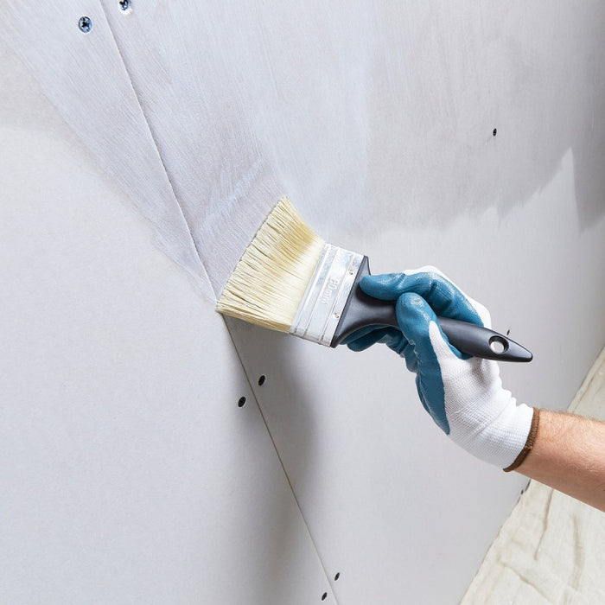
- required jaw opening for the paintbrush at (325, 291): 7.4 centimetres
- real length of the black brush handle at (451, 327): 15.2 centimetres
- depth at the black brush handle at (451, 327): 80.1 centimetres
- length (the paintbrush at (325, 291)): 23.9 centimetres
